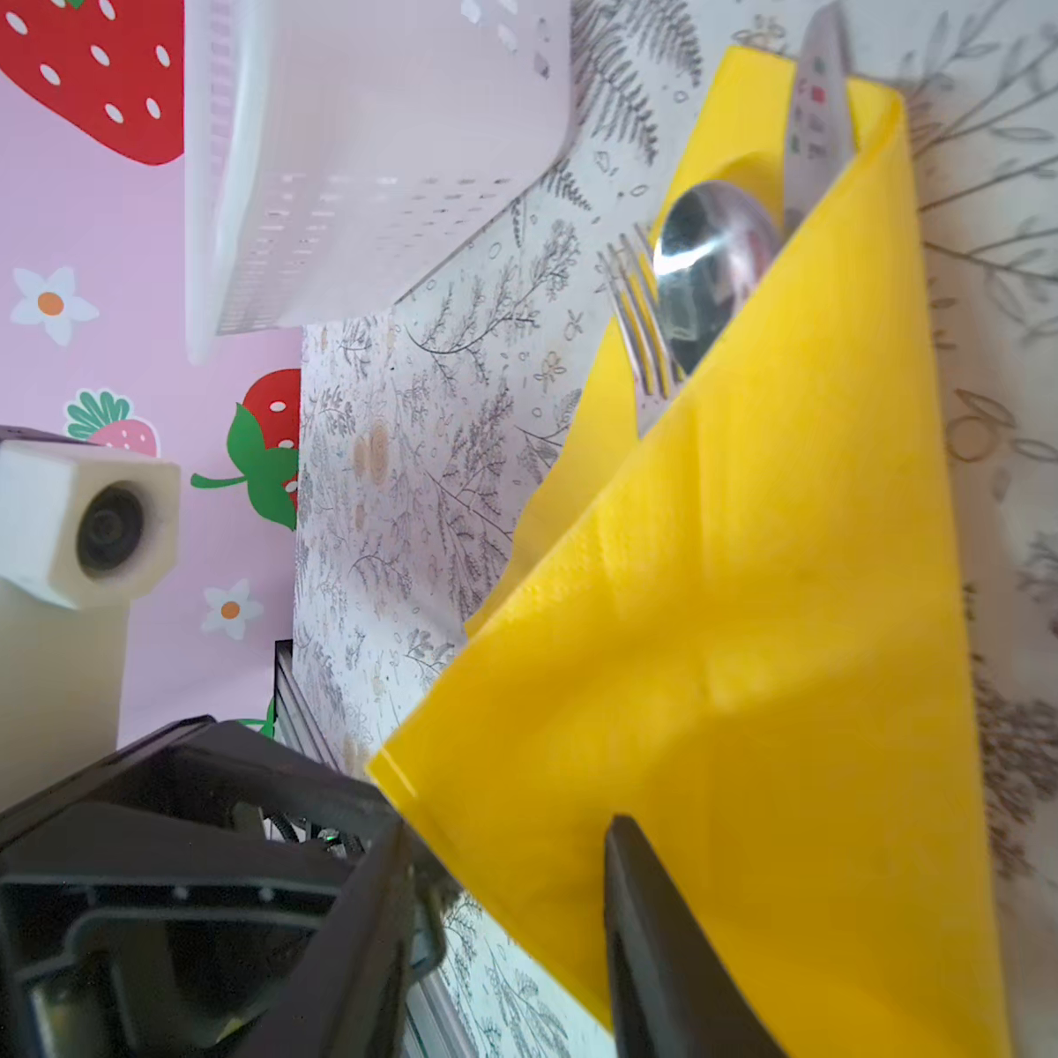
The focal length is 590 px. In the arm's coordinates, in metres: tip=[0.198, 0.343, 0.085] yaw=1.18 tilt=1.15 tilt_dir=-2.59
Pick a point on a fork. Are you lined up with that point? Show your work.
Fork: at (626, 266)
Spot straight below the gripper: (548, 843)
Offset right in the image ≈ -0.041 m (measured parallel to the ground, though from here the point appears right of the landing spot)
Offset up in the image ≈ 0.127 m
Image right, in the arm's axes = (cos(yaw), sin(yaw)) = (cos(1.18), sin(1.18)) = (0.381, 0.925)
Image up, in the arm's axes = (-sin(yaw), cos(yaw)) = (-0.925, 0.381)
Move = offset right × image right + offset up × image up = -0.041 × (0.381, 0.925) + 0.127 × (-0.925, 0.381) = (-0.133, 0.010) m
New position = tip + move = (0.198, 0.343) + (-0.133, 0.010) = (0.065, 0.353) m
Length of the move = √((-0.133)² + 0.010²) = 0.133 m
Lined up (within 0.02 m)? 0.133 ≥ 0.02, so no
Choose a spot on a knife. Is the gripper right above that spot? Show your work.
Knife: at (820, 119)
Spot straight below the gripper: (548, 843)
Offset right in the image ≈ 0.020 m
Offset up in the image ≈ 0.127 m
Image right, in the arm's axes = (cos(yaw), sin(yaw)) = (cos(1.18), sin(1.18)) = (0.381, 0.925)
Image up, in the arm's axes = (-sin(yaw), cos(yaw)) = (-0.925, 0.381)
Move = offset right × image right + offset up × image up = 0.020 × (0.381, 0.925) + 0.127 × (-0.925, 0.381) = (-0.110, 0.067) m
New position = tip + move = (0.198, 0.343) + (-0.110, 0.067) = (0.088, 0.410) m
Length of the move = √((-0.110)² + 0.067²) = 0.129 m
Lined up (within 0.02 m)? 0.129 ≥ 0.02, so no
